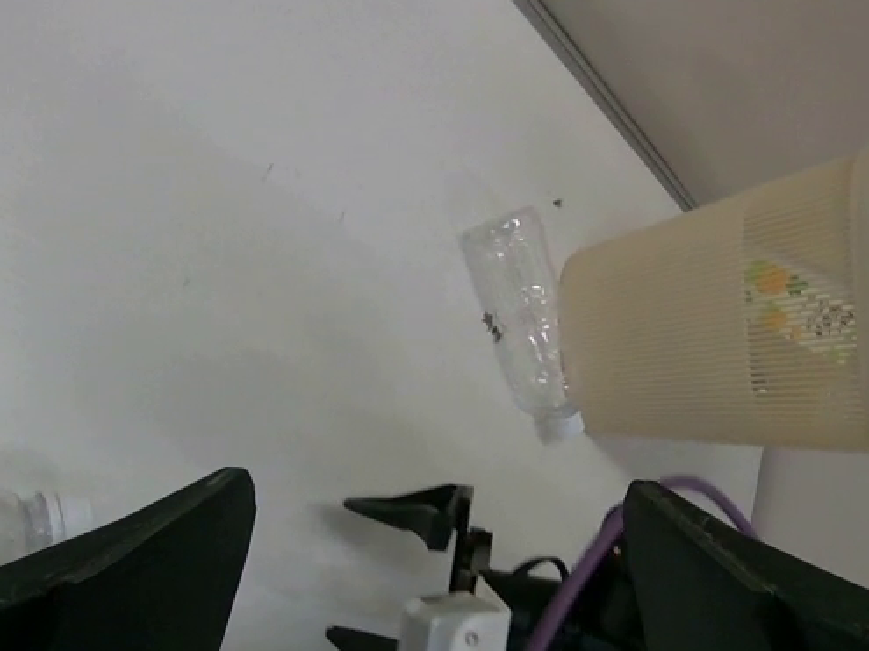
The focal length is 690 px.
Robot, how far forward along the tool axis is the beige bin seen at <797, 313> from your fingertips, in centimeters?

Something like 29.9 cm.

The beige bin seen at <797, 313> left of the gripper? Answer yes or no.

no

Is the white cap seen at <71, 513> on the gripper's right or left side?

Looks like left.

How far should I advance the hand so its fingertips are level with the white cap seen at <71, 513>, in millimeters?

Roughly 122 mm ahead of the tips.

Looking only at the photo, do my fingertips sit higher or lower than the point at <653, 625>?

In the photo, the fingertips appear higher than the point at <653, 625>.

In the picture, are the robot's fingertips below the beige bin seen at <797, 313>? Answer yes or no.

Yes.

